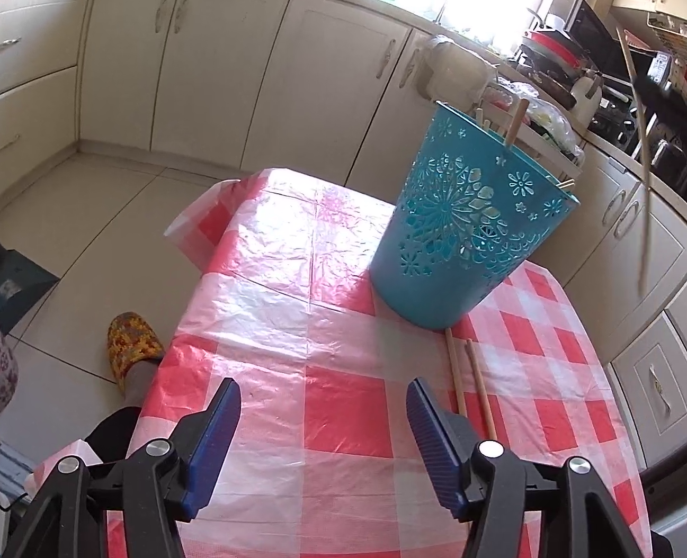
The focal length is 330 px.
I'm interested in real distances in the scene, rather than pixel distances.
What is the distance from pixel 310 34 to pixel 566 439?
107.4 cm

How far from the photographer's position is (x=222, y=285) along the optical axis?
0.214 meters

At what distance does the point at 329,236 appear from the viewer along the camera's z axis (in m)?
0.307

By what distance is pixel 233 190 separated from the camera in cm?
42.5

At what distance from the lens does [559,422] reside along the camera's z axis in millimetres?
244

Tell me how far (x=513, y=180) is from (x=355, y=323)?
0.148 metres

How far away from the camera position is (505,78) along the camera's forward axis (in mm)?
816

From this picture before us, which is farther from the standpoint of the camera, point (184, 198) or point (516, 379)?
point (184, 198)

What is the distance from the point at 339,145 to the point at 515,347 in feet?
2.961

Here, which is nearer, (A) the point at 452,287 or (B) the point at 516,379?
(A) the point at 452,287

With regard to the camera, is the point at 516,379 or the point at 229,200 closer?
the point at 516,379

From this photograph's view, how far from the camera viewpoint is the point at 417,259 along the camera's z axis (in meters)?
0.235

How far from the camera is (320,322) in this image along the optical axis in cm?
22.6

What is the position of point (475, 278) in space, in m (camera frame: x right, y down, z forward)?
(0.095, -0.001, 0.221)

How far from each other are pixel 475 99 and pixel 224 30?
2.519 feet

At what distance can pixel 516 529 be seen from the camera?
0.045 m

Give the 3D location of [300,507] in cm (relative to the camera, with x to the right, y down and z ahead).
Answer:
(-1.9, 11.1, 12.9)

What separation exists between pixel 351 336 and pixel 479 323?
5.99 inches

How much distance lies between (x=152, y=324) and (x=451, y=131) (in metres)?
0.674

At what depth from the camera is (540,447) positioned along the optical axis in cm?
21.5

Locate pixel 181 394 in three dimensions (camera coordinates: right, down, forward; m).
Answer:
(-0.084, 0.060, 0.148)

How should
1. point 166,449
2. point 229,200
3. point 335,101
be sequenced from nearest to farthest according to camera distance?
point 166,449 < point 229,200 < point 335,101

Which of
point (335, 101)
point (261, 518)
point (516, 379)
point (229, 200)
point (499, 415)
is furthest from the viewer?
point (335, 101)
